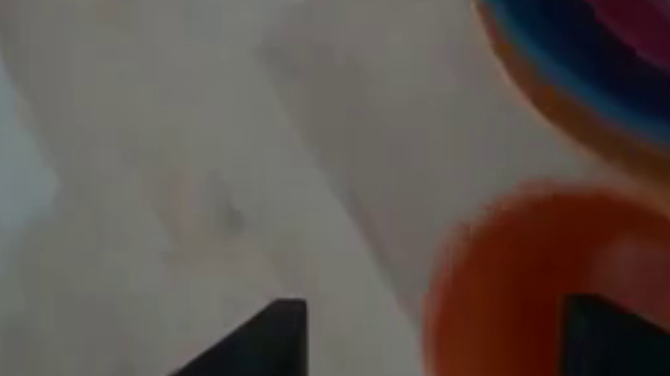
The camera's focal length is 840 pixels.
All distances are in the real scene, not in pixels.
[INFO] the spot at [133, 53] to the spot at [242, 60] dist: 59 millimetres.
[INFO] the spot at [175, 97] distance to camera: 377 millimetres.
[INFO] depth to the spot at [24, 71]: 416 millimetres.
